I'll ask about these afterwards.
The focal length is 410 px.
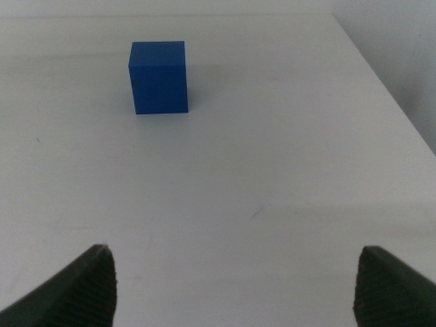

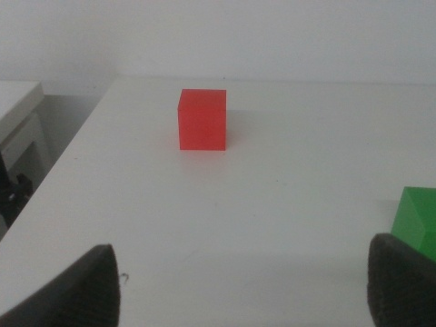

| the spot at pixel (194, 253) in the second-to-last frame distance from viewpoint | 26.4 cm |
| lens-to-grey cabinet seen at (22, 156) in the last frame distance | 59.3 cm |
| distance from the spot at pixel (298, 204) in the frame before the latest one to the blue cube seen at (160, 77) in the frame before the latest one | 17.0 cm |
